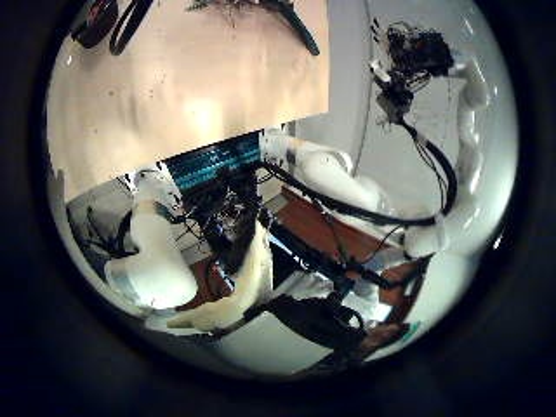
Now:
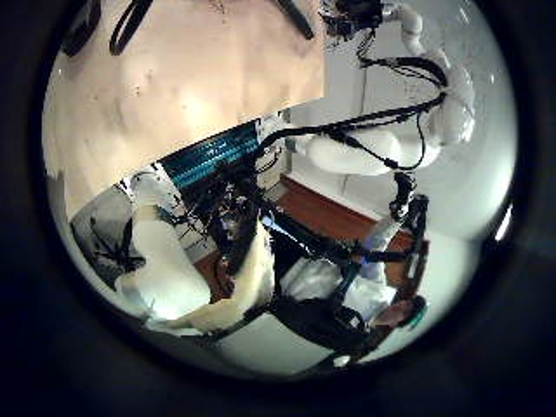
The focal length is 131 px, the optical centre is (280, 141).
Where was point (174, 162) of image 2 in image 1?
[177, 164]
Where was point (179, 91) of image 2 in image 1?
[189, 98]
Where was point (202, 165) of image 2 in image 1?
[204, 170]
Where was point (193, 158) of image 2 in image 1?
[196, 163]
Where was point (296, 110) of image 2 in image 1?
[300, 123]
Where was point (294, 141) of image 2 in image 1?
[294, 155]
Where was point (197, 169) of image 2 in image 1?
[198, 173]
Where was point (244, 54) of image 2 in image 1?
[251, 68]
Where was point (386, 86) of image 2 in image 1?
hidden
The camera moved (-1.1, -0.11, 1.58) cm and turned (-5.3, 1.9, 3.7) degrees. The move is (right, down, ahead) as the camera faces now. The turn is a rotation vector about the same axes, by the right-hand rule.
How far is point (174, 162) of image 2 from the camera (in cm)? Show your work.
In image 1: (177, 164)
Lens distortion: too large to triangulate
Estimated depth ≈ 30.0 cm
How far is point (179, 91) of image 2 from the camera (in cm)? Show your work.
In image 1: (189, 98)
Lens distortion: too large to triangulate
Estimated depth ≈ 23.4 cm
